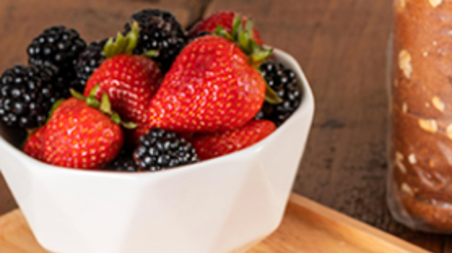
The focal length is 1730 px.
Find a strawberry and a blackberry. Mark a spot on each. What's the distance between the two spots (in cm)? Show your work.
Strawberry: at (210, 86), depth ≈ 59.0 cm
Blackberry: at (163, 151), depth ≈ 58.6 cm
Difference across the image ≈ 2.7 cm
Depth difference = 59.0 - 58.6 = 0.4 cm
Distance = √(difference across the image² + depth difference²) = √(2.7² + 0.4²) = 2.7 cm
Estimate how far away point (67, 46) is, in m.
0.621
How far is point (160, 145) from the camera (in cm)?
58.6
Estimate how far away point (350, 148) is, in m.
0.743
